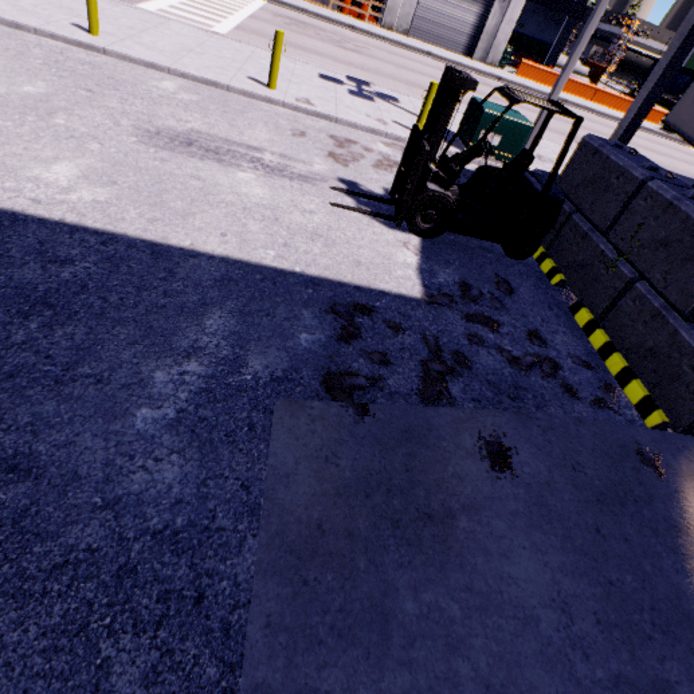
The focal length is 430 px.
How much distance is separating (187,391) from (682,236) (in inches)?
231

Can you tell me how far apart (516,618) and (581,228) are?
6.17m

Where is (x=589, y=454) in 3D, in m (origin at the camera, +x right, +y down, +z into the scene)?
(2.08, 0.92, 3.68)

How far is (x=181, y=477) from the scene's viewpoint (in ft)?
9.80

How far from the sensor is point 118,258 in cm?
444

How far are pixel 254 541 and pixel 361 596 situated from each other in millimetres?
751

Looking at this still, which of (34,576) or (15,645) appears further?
(34,576)

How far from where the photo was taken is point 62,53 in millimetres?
8387

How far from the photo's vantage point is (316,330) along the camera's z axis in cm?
446

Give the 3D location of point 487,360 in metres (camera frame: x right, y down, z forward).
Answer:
(1.62, 0.15, 4.90)

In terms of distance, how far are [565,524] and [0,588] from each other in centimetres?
351

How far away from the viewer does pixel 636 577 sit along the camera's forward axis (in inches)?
116

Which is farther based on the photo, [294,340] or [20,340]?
[294,340]

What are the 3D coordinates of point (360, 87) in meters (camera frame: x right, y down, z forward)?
(0.43, -7.98, 12.96)

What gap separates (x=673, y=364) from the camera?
4.99m

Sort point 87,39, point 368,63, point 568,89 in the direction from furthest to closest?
1. point 568,89
2. point 368,63
3. point 87,39

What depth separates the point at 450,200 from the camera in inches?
250

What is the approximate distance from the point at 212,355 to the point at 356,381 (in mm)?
1332

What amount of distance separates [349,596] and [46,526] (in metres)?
1.83

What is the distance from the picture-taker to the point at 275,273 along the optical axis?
5.00 m

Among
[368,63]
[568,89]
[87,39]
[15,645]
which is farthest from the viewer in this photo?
[568,89]

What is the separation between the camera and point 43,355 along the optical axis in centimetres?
338

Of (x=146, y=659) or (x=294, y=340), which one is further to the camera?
(x=294, y=340)
